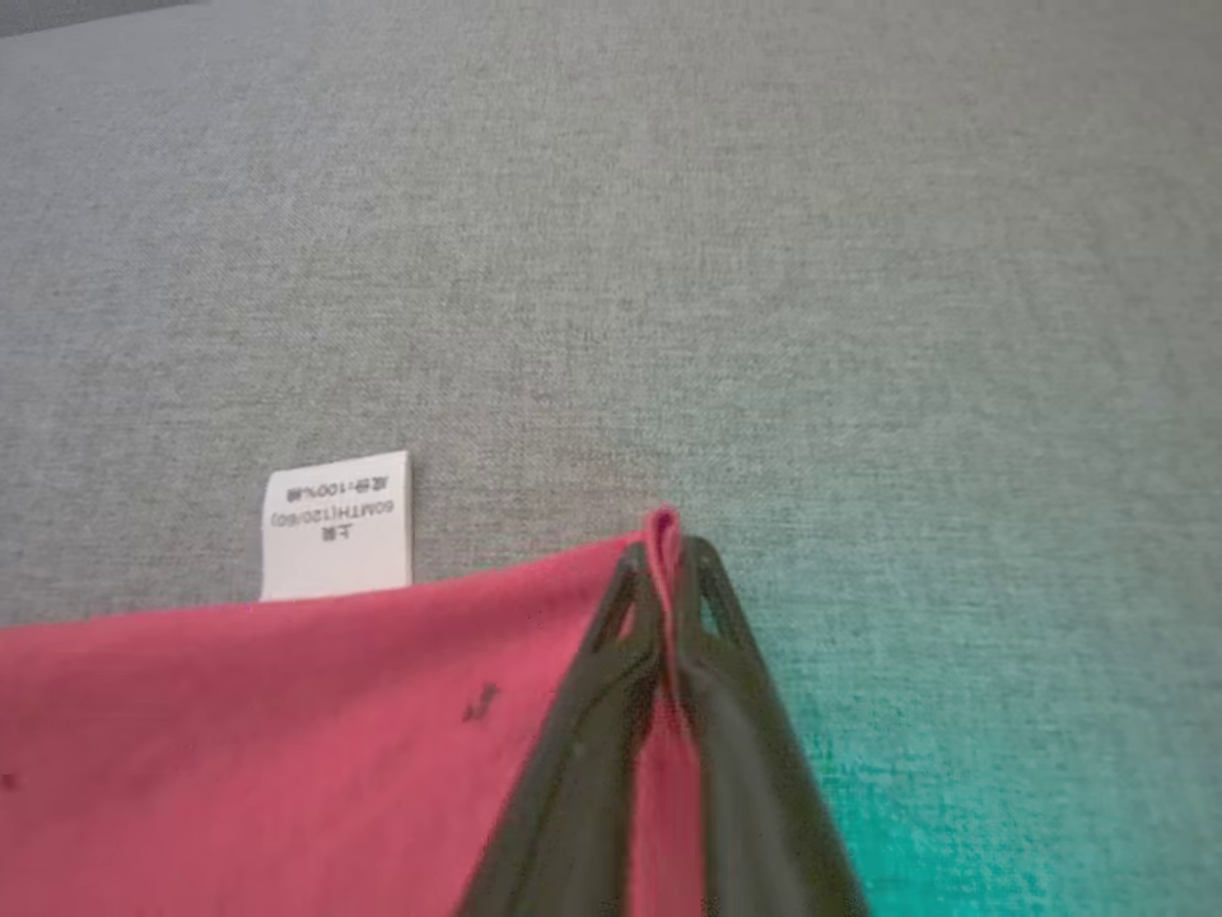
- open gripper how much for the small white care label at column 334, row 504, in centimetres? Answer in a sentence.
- For the small white care label at column 334, row 504, the width is 2.7 centimetres.
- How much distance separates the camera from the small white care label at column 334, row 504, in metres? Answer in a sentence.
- From where the picture was taken, the small white care label at column 334, row 504 is about 0.114 metres away.
